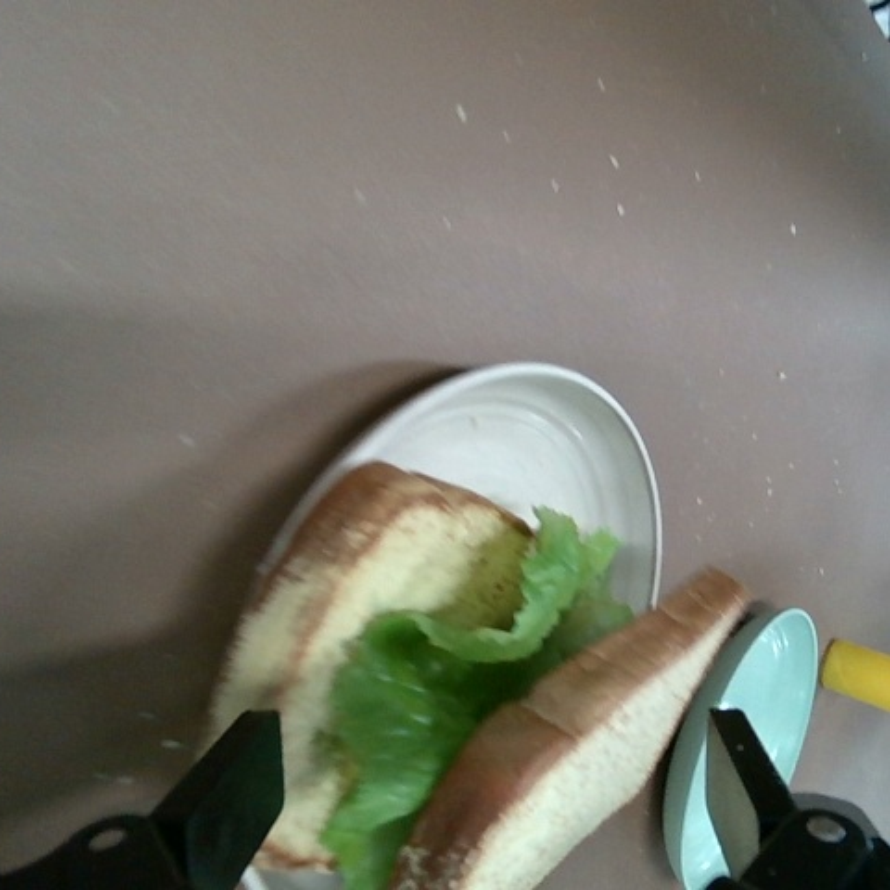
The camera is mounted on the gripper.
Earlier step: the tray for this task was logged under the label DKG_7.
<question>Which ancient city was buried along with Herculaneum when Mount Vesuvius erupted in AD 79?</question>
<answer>Pompeii was buried in the same eruption.</answer>
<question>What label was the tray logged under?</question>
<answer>DKG_7</answer>
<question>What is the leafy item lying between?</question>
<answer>Two pieces of bread</answer>
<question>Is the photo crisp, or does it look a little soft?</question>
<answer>It looks a little soft, with some blur and grain.</answer>
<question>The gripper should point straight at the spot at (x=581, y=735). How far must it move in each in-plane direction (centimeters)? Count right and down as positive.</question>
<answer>[2.0, 1.0]</answer>
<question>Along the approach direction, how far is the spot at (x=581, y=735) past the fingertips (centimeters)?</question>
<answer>1.6</answer>
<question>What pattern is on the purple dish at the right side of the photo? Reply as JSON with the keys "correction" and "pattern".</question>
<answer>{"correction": "The dish at the right is pale turquoise, not purple.", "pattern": "none visible"}</answer>
